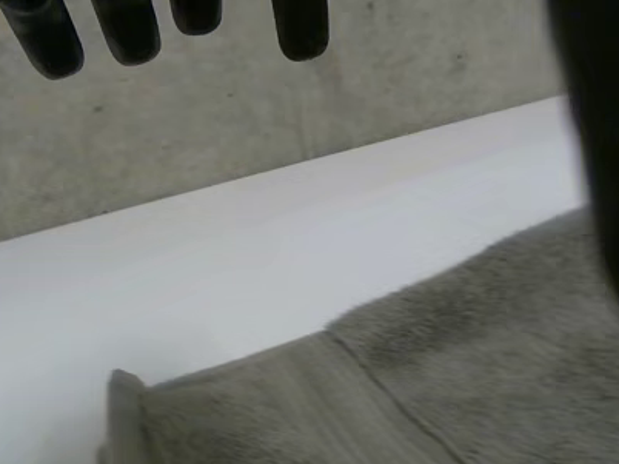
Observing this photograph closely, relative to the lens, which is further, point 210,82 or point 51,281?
point 210,82

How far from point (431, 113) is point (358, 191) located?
9.75 inches

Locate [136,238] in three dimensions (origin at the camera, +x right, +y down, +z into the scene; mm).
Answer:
(-147, 5, 515)

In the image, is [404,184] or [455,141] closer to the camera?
[404,184]

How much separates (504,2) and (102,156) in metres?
0.510

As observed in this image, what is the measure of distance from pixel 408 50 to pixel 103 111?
1.138 feet

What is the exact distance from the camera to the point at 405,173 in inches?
22.20

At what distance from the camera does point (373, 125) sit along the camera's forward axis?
0.698m

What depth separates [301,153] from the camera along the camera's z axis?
66.8 centimetres

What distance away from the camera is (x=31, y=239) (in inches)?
21.68

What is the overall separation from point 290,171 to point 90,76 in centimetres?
21.7

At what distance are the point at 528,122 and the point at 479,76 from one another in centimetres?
10.1

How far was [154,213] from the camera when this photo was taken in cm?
57.2

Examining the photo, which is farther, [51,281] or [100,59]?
[100,59]

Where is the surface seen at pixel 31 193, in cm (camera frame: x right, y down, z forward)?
(-25.9, -3.6, 56.1)

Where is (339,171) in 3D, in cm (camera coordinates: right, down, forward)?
(3.0, -6.1, 60.9)

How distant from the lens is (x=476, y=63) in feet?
2.424

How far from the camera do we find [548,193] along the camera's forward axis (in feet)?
1.512

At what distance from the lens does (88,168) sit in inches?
22.73

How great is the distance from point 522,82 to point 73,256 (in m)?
0.588

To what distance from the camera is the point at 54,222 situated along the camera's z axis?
0.577 m
